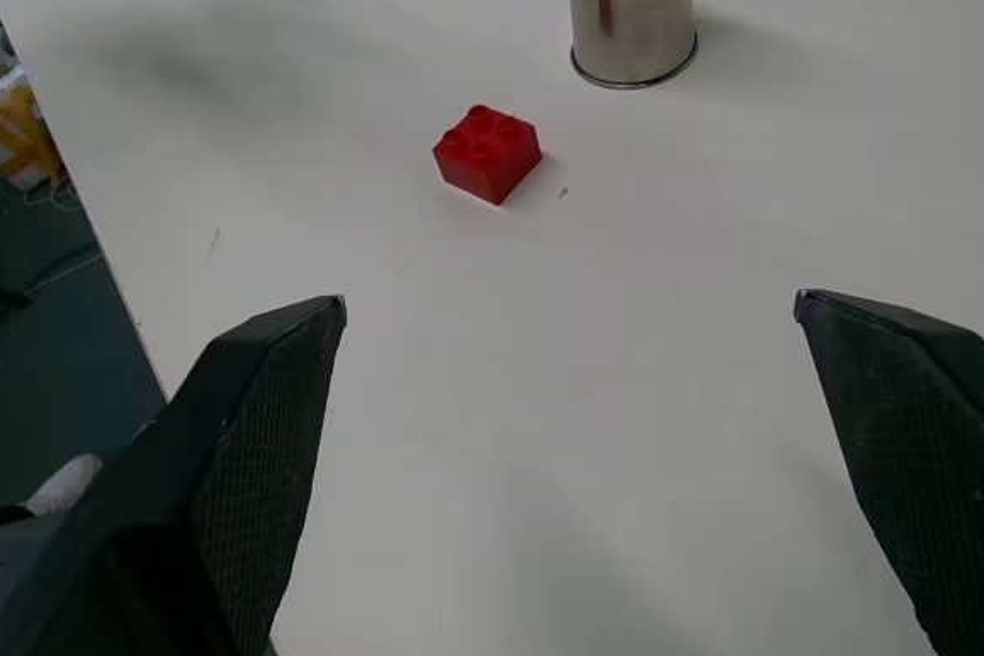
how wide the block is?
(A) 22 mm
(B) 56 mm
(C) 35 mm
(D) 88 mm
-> C
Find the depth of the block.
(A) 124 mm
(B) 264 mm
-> B
